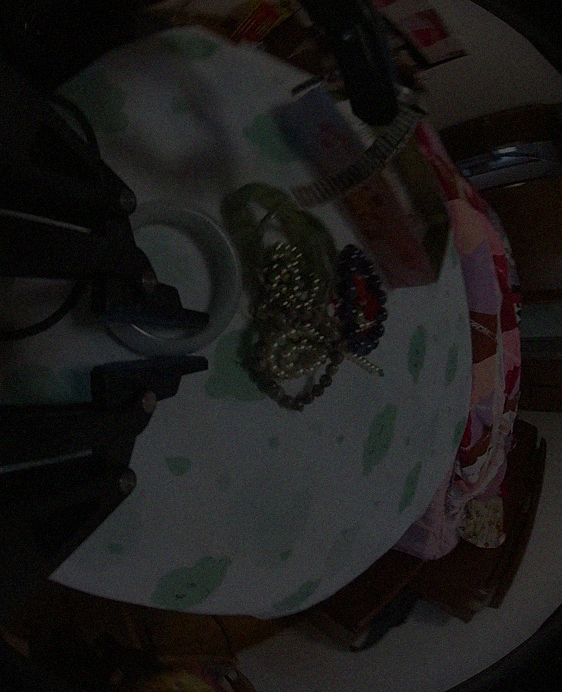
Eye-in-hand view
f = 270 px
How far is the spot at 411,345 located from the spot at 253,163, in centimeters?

22.9 cm

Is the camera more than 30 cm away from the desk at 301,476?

no

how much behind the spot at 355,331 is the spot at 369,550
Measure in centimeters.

4.2 cm

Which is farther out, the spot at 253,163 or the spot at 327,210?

the spot at 327,210

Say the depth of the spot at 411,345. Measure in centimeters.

25.2 cm

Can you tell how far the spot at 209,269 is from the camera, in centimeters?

13.4 cm

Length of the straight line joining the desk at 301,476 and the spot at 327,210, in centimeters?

19.9 cm

